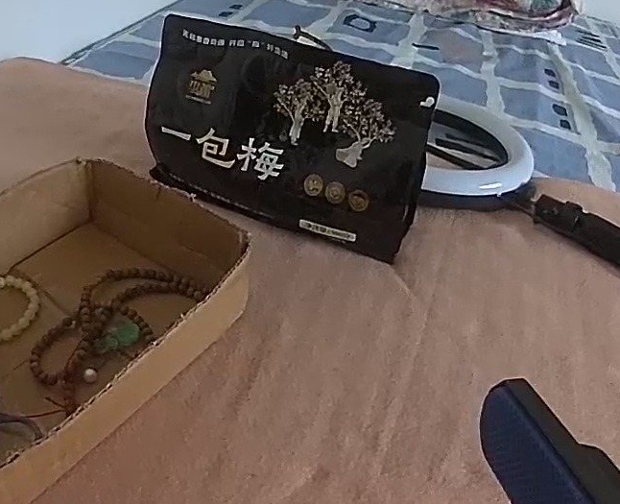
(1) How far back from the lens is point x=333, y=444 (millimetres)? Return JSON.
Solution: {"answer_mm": 334}
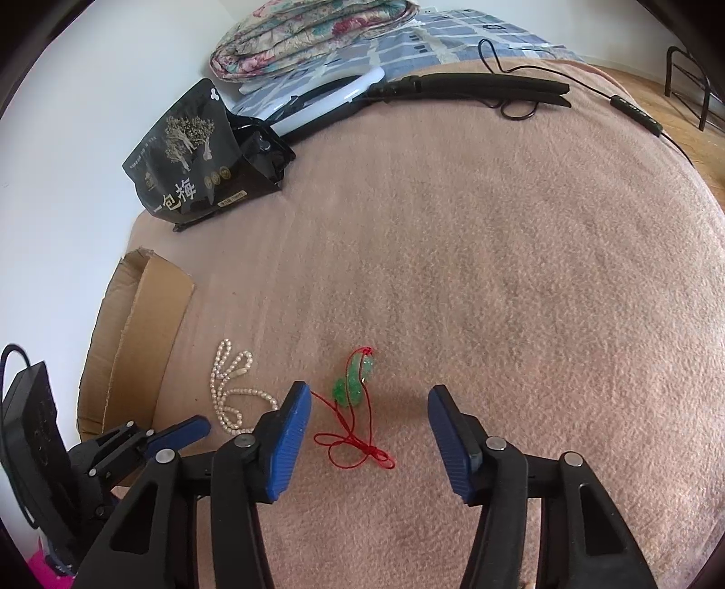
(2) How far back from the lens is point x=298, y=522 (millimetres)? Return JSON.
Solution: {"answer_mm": 125}
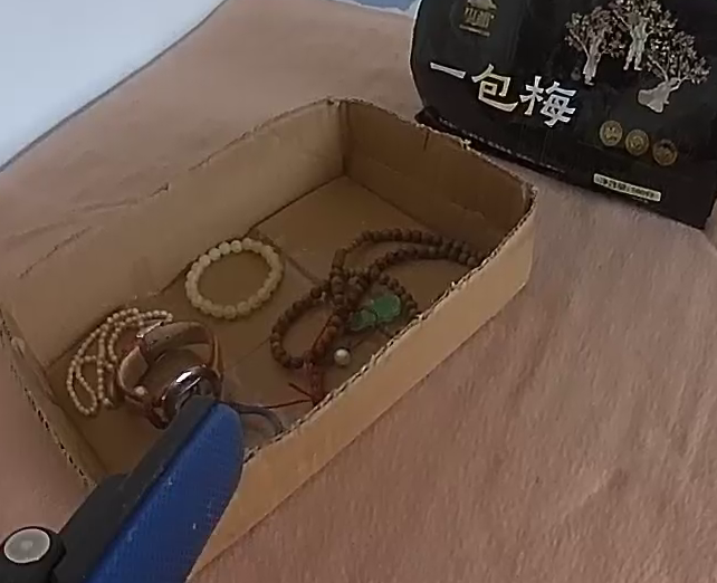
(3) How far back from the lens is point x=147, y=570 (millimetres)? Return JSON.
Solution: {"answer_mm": 88}
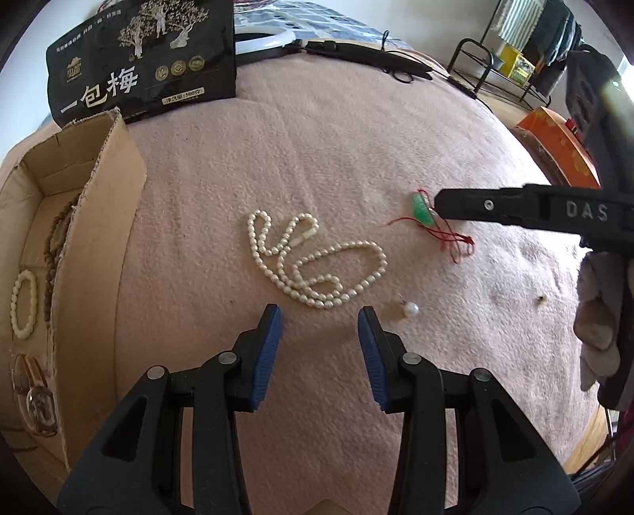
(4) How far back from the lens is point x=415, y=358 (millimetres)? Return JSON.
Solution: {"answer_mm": 73}
